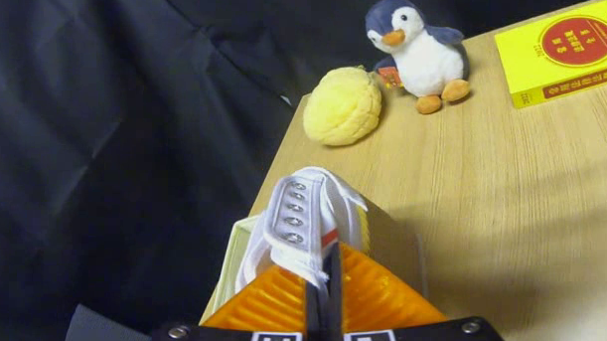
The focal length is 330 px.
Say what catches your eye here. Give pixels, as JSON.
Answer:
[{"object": "white shoe", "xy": [302, 223]}, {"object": "storage box", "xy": [231, 267]}]

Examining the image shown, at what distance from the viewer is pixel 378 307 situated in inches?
3.87

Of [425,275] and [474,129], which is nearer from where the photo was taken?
[425,275]

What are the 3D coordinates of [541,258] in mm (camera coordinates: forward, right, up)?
(284, 260, -131)

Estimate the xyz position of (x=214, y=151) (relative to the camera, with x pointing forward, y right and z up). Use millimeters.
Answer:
(1125, -316, 68)

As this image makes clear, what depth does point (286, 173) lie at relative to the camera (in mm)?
721

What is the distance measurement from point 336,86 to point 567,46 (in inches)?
16.72

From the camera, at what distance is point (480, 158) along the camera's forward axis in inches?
16.65

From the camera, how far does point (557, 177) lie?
0.320 m

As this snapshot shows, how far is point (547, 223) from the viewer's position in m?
0.302

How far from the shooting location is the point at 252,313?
99 mm

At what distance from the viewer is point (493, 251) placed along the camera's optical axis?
0.334 meters

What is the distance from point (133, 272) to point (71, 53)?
32.48 inches

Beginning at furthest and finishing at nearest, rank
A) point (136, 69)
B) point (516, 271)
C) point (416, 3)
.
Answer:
point (136, 69) → point (416, 3) → point (516, 271)

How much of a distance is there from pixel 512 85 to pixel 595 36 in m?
0.187

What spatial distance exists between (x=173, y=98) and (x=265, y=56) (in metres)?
0.362

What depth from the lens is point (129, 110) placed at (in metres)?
0.935

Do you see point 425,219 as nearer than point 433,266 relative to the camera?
No
